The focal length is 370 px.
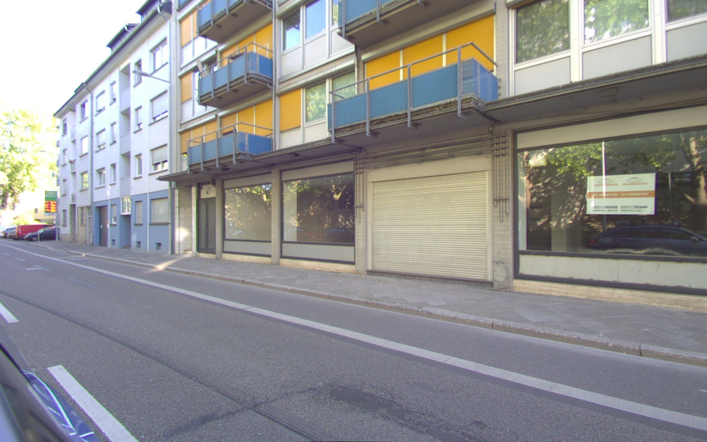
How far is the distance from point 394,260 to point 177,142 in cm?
1403

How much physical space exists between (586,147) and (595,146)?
0.17 meters

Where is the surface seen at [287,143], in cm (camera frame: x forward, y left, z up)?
(1295, 214, 260)

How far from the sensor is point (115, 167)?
26.2 metres

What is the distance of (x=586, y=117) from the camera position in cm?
700

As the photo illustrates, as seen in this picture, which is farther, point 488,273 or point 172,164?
point 172,164

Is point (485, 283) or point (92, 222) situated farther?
point (92, 222)

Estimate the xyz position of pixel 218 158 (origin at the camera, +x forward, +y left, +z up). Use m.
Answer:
(13.12, 4.63, 2.11)

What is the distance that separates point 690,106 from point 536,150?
8.04 ft

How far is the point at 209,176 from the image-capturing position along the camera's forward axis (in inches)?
630

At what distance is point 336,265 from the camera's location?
11.3 meters

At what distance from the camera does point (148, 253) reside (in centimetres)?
2098

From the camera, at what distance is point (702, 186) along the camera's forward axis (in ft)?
51.5

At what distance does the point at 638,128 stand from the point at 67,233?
138 ft

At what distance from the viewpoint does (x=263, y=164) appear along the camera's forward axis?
1323 centimetres

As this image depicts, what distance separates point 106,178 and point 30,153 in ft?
213

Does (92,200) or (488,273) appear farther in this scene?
(92,200)

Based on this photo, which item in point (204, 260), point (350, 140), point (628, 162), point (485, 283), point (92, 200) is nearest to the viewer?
point (485, 283)

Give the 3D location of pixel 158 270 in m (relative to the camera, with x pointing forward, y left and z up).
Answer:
(14.15, 7.28, -1.92)

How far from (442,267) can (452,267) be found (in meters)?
0.23

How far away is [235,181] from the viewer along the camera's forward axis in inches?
598

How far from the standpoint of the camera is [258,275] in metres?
11.3

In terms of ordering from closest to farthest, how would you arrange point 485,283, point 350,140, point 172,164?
point 485,283 < point 350,140 < point 172,164
